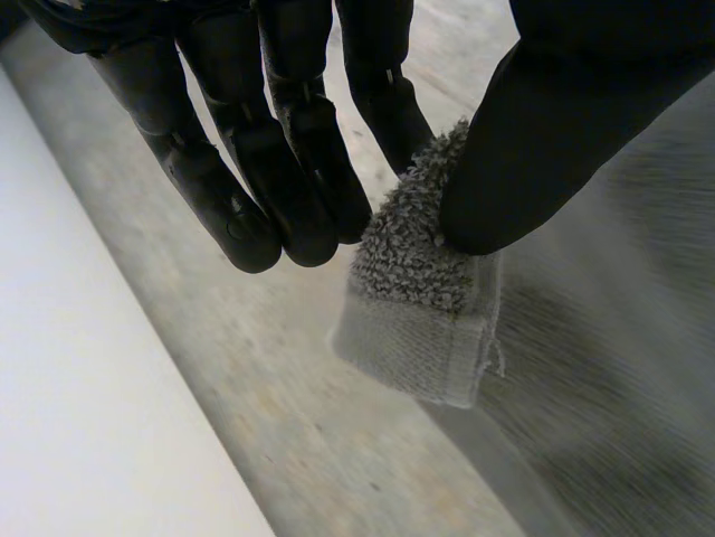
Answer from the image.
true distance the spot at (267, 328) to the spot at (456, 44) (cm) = 43
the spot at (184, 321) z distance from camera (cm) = 60
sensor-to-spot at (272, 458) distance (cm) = 50
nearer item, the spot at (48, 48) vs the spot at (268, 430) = spot at (268, 430)
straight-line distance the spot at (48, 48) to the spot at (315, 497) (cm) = 101
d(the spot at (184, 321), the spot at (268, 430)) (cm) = 20
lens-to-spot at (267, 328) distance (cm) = 55
